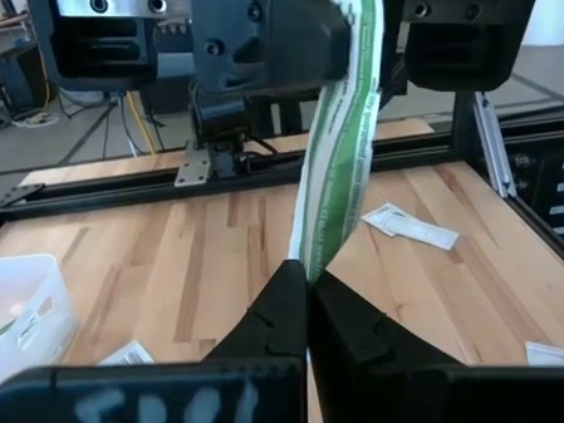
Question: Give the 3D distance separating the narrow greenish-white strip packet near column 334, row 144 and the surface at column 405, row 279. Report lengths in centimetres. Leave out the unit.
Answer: 36.5

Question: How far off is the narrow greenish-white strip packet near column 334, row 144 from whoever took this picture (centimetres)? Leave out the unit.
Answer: 9.2

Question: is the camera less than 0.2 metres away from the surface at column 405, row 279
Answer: no

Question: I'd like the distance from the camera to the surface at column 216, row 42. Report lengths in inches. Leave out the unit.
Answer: 5.3

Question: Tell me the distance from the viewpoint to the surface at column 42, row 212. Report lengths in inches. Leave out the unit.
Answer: 24.5

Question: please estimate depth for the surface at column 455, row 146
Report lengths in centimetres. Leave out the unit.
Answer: 61.4

